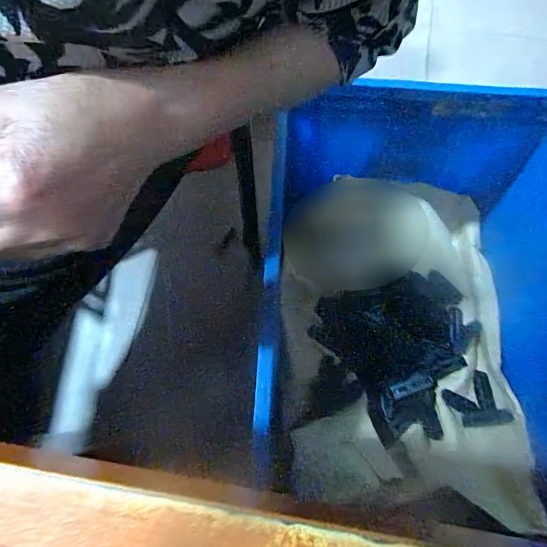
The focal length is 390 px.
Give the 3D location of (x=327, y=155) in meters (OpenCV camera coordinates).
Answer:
(0.087, -0.191, 0.635)

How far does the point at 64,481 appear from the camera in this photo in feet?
0.338

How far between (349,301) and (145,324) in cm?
37.9

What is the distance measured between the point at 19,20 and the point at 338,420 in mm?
608

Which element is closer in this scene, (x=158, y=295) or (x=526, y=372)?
(x=526, y=372)

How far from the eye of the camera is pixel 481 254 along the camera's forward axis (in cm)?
72.2

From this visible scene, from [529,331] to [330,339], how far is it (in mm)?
315

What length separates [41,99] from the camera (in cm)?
18.1

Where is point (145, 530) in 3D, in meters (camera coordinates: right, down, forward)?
(-0.033, 0.065, 0.100)

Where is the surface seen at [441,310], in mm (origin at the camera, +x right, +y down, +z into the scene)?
(298, 65, 695)

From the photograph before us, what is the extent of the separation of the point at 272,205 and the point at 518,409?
50.1 cm

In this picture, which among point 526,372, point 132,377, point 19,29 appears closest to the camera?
point 19,29

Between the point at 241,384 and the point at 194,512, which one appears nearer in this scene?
the point at 194,512

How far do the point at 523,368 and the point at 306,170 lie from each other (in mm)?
478

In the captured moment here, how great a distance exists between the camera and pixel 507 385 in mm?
628

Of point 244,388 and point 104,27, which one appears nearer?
point 104,27

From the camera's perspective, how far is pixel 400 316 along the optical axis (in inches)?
27.52

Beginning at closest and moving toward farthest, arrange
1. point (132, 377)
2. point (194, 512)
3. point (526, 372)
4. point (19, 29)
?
point (194, 512) → point (19, 29) → point (526, 372) → point (132, 377)

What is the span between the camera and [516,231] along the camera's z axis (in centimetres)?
65.4

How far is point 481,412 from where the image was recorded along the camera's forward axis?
2.084 ft

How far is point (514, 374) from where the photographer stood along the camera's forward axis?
0.657 m

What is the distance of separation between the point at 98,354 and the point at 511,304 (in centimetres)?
72.5

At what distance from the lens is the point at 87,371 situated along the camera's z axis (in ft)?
2.280
